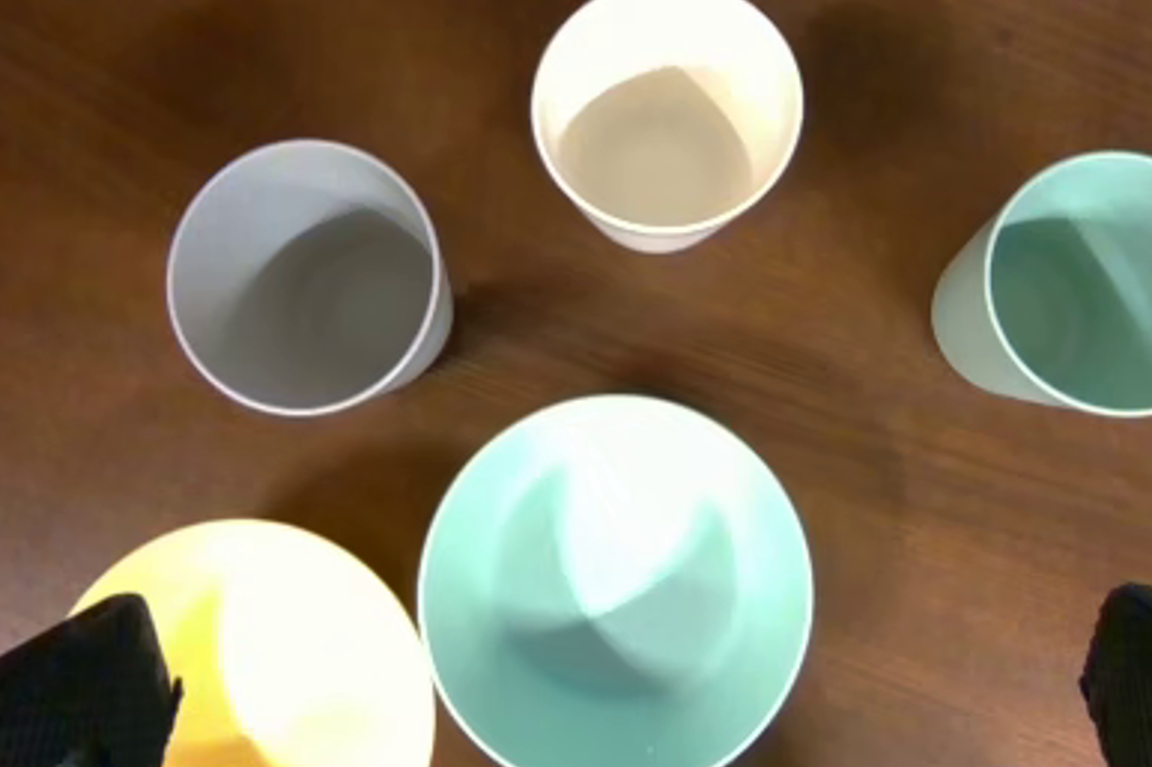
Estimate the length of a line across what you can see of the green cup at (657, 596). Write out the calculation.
Physical size ≈ 12.1 cm
Opposite edges: (419, 596), (810, 596)
Size in pixels = 810 - 419 = 391 px
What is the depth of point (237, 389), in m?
0.270
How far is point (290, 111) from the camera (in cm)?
36.7
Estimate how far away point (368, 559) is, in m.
0.343
